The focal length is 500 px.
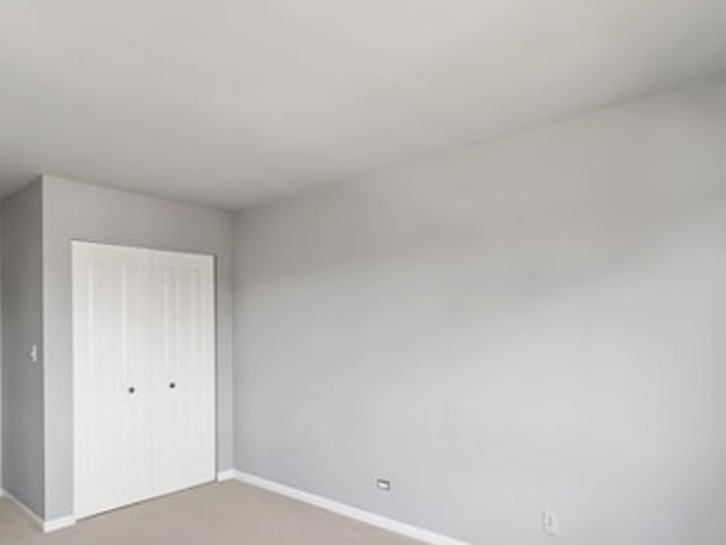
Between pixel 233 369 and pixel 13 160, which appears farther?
pixel 233 369

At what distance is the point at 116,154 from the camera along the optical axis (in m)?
3.20

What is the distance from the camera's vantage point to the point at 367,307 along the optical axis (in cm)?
365

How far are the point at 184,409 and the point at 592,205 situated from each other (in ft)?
11.5

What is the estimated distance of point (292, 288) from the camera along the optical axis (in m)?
4.18

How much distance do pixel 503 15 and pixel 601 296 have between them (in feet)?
4.77

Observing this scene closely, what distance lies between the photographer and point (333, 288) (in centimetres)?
389

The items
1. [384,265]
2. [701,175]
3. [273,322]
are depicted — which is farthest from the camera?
[273,322]

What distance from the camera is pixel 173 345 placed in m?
4.19

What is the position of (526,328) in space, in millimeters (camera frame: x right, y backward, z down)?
(920, -2888, 346)

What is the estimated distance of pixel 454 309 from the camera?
10.4 feet

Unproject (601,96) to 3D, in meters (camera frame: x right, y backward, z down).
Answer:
(1.14, -2.63, -0.82)

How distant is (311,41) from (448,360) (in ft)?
6.53

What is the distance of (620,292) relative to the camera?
2.60 m

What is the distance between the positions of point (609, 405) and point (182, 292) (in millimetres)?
3368

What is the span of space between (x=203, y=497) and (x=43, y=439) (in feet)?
4.34

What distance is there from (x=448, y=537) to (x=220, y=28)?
303cm

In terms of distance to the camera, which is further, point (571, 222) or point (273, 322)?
point (273, 322)

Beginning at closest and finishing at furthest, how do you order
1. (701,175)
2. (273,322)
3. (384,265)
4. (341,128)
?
(701,175) < (341,128) < (384,265) < (273,322)

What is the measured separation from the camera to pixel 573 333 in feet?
8.93

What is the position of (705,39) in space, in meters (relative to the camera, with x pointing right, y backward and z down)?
(1.32, -2.16, -0.88)

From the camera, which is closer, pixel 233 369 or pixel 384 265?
pixel 384 265

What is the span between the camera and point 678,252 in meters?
2.47
